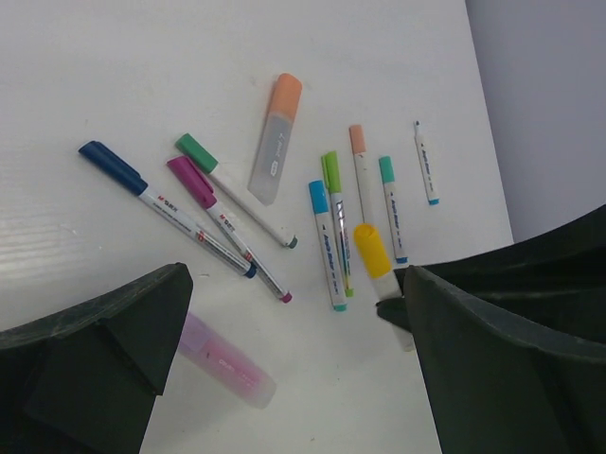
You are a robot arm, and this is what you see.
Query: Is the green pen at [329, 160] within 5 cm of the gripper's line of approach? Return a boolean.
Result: False
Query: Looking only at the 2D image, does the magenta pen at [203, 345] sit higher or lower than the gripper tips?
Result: Lower
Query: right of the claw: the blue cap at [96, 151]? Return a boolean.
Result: False
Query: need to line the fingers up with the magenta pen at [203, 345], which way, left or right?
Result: Left
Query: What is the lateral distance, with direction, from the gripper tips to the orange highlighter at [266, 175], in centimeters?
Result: Left 3.0 cm
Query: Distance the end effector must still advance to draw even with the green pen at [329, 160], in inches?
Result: 7.6 in
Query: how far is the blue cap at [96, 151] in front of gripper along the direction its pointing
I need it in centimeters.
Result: 9.0 cm
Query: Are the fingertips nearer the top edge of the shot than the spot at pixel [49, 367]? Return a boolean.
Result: True
